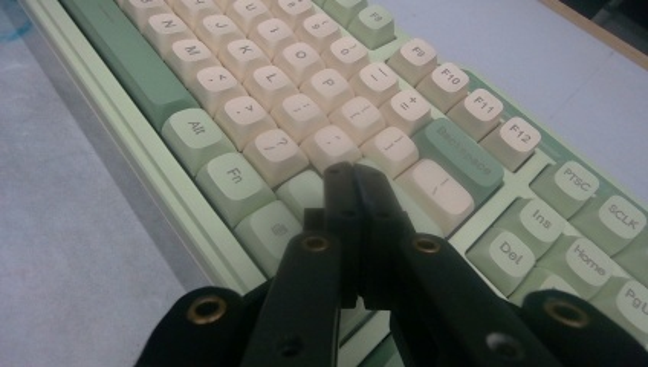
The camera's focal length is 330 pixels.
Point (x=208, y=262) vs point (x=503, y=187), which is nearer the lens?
Point (x=208, y=262).

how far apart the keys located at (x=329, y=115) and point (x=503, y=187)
About 7.5 cm.

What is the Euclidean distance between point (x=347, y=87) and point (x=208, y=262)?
About 8.6 cm.

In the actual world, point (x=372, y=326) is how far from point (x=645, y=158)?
About 23.9 cm.

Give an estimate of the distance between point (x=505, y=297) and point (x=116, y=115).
About 15.0 cm.

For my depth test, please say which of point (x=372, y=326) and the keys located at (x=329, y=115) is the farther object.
The keys located at (x=329, y=115).

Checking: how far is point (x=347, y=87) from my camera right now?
About 13.7 cm.

